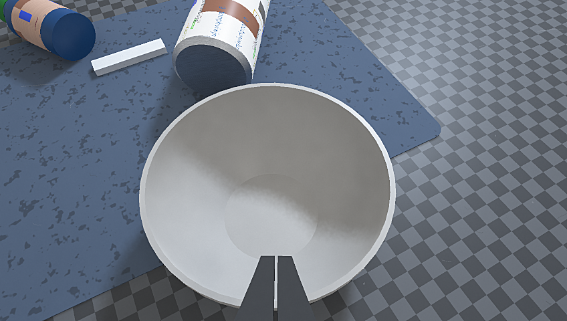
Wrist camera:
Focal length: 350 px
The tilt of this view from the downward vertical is 33°.
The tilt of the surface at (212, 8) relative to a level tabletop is 3°.
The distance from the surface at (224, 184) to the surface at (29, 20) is 9.4 inches.
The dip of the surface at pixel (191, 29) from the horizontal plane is 25°.
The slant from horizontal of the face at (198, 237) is 41°.
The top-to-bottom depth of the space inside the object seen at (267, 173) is 2.2 inches.
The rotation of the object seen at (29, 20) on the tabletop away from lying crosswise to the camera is 30°.
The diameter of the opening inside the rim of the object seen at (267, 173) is 5.6 inches.
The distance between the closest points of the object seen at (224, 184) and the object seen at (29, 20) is 6.9 inches.
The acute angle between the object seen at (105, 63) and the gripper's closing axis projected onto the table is 29°.
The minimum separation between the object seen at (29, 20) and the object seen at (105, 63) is 0.7 inches.
